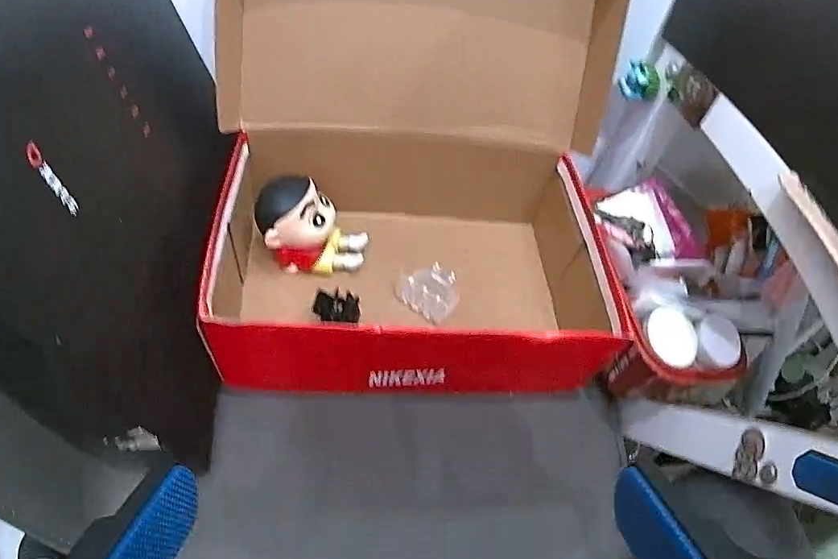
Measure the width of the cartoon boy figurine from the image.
7.2 cm
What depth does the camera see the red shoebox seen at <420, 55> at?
38.3 cm
